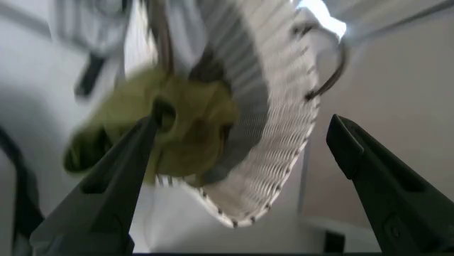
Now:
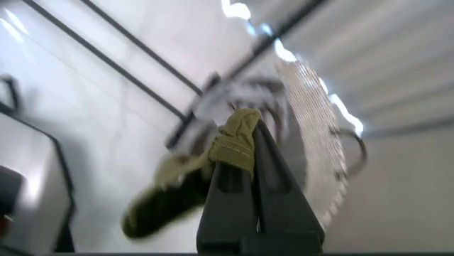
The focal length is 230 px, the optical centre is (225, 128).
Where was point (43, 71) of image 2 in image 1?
out of view
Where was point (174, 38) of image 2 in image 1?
out of view
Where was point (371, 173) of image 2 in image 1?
[355, 87]
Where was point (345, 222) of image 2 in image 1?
[325, 148]
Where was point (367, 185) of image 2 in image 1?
[351, 101]
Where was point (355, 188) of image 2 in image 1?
[336, 107]
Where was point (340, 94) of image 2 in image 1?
out of view
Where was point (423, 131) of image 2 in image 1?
[424, 21]
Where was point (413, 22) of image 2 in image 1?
out of view
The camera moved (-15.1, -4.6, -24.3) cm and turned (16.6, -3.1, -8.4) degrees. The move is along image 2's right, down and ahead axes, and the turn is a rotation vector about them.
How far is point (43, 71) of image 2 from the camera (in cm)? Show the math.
In image 1: out of view, so can't triangulate
Estimated depth ≈ 73.9 cm
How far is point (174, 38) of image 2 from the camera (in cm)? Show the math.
In image 1: out of view, so can't triangulate
Estimated depth ≈ 101.5 cm
